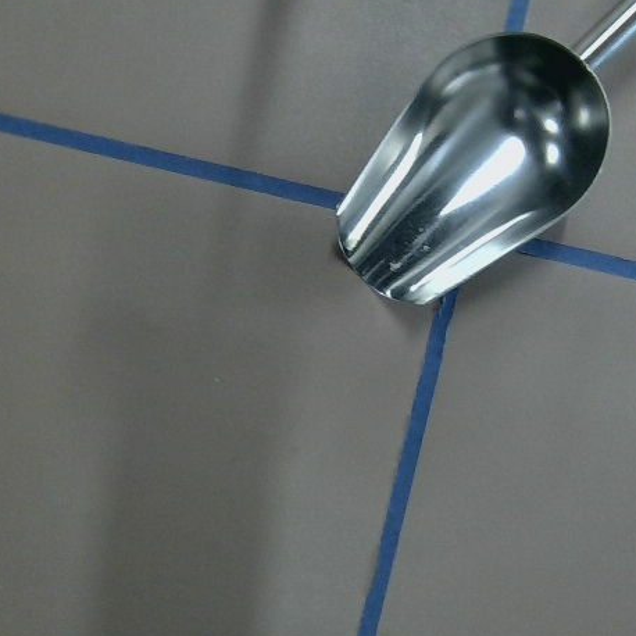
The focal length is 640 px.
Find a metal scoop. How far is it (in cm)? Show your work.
Pixel: (495, 149)
Opposite edges: (435, 69), (590, 182)
Size in the image = sqrt((590 - 435)**2 + (182 - 69)**2) = 192 px
Physical size ~ 9.5 cm
Depth = focal length * physical size / size in the image = 640 * 9.5 / 192 = 31.7 cm
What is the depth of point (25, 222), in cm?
35.3
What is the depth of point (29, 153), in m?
0.354
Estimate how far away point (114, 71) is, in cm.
35.5
